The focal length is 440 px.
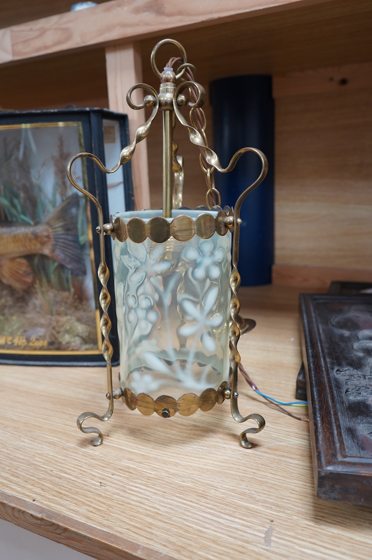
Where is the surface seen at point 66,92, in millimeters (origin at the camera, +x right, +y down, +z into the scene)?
(-283, -442, 1032)

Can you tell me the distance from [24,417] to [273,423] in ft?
0.94

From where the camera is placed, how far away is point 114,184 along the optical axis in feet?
1.98

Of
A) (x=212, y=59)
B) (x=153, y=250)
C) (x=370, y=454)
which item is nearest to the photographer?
(x=370, y=454)

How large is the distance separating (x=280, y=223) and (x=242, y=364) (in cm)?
51

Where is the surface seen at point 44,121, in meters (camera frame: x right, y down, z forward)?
(-0.18, -0.21, 0.57)

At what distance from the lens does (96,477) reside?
0.40 meters

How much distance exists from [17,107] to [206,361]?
1.02 metres

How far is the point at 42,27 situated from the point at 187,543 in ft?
2.24

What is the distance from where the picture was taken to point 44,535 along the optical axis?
35cm

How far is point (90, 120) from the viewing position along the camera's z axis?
559 mm

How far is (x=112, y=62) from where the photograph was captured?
0.62 meters

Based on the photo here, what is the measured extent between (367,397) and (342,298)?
12.3 inches

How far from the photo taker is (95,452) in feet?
1.44

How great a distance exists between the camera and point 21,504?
36cm

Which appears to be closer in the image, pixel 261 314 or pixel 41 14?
pixel 261 314

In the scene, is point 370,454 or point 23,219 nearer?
point 370,454

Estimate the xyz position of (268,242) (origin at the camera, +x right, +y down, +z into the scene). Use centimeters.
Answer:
(19, -9, 101)

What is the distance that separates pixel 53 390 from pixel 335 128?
78 cm

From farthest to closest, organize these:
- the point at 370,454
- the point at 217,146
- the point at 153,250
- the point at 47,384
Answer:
the point at 217,146 > the point at 47,384 > the point at 153,250 > the point at 370,454

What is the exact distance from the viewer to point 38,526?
0.35 meters

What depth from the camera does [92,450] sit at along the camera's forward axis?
44 centimetres

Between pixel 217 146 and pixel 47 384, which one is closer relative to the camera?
pixel 47 384
